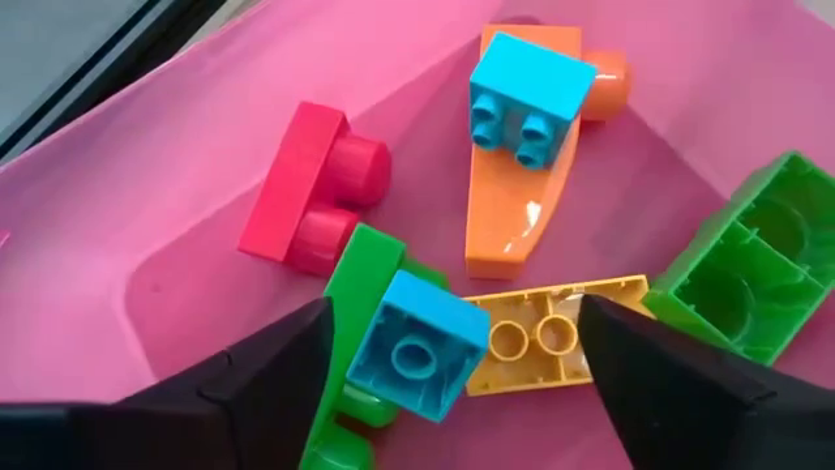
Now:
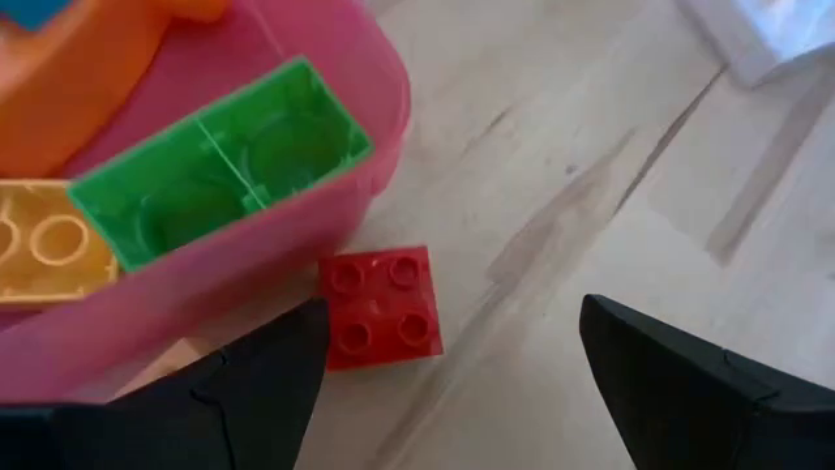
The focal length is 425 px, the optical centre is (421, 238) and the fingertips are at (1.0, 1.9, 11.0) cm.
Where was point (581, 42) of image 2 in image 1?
out of view
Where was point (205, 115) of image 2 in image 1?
[739, 216]
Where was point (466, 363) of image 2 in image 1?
out of view
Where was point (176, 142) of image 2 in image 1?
[727, 245]
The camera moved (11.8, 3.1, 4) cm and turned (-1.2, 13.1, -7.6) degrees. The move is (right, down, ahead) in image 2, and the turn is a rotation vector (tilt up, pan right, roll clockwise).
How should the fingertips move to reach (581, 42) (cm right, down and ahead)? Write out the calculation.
In image 1: out of view, so can't triangulate
Estimated depth ≈ 17.8 cm
Right of the camera = (x - centre x) * depth / focal length = (581 - 421) * 17.8 / 425 = 6.7 cm
Down from the camera = (y - centre y) * depth / focal length = (42 - 238) * 17.8 / 425 = -8.2 cm
Offset = (right, down, depth) - fingertips = (6.7, -8.2, 17.8) - (1.0, 1.9, 11.0) = (5.7, -10.1, 6.8) cm
If I closed now, would that point be between the fingertips? no
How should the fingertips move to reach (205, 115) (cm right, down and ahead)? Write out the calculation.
In image 1: (739, 216)
Lens distortion: small
With the camera's turn undone = (739, 216) rotated by (1.2, -13.1, 7.6) degrees = (609, 241)
Shift in x = 609 - 205 = 404 px
Pixels from centre = 609 - 421 = 188 px
Depth = (focal length * move right - pixels from centre * move ahead) / shift = (425 * 11.8 - 188 * 4) / 404 = (5015 - 752) / 404 = 4263 / 404 = 10.6 cm
Right of the camera = (x - centre x) * depth / focal length = (205 - 421) * 10.6 / 425 = -5.4 cm
Down from the camera = (y - centre y) * depth / focal length = (115 - 238) * 10.6 / 425 = -3.1 cm
Offset = (right, down, depth) - fingertips = (-5.4, -3.1, 10.6) - (1.0, 1.9, 11.0) = (-6.4, -5.0, -0.4) cm
If I closed now, would that point be between the fingertips? no
